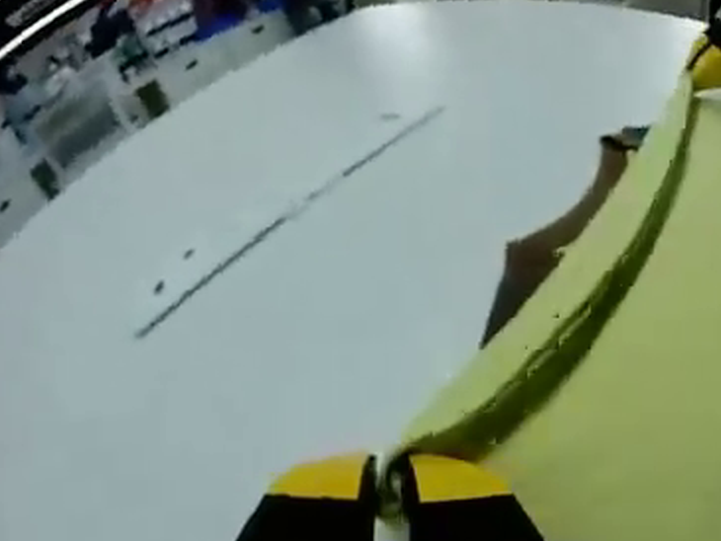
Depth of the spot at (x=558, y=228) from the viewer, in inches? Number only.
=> 7.4
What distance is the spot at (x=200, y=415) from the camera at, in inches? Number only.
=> 7.1
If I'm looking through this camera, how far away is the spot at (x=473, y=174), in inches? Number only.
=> 9.7
